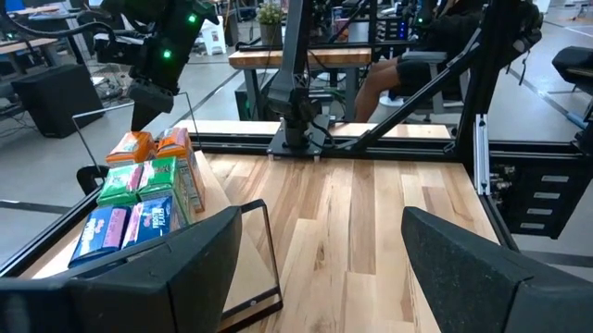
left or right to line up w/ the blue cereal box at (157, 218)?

Left

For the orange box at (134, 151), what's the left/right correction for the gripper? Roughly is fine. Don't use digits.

Left by ten inches

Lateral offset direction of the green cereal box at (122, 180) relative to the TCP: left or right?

Left

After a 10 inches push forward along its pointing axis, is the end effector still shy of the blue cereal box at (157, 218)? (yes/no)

No

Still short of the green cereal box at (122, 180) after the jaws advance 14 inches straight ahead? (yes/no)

No

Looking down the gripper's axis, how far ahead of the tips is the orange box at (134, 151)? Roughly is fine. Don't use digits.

Twelve inches

